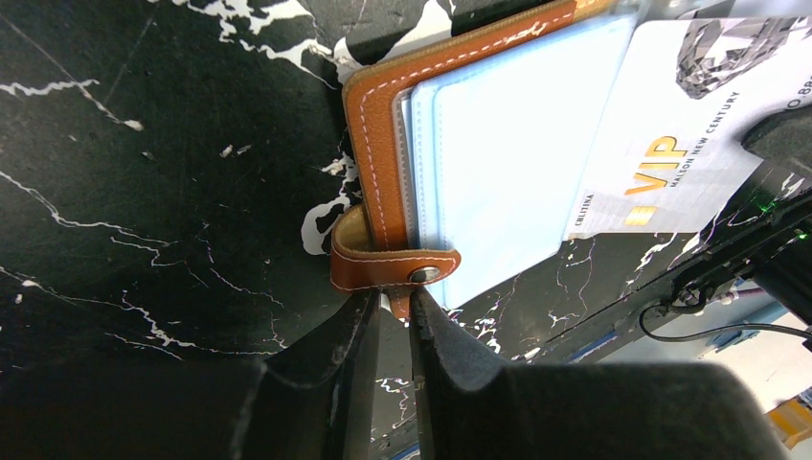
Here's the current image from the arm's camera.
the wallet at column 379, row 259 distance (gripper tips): 3.4 cm.
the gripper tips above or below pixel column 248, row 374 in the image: Above.
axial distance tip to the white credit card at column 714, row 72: 2.0 cm.
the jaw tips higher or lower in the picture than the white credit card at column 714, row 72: Lower.
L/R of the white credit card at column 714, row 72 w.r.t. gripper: Right.
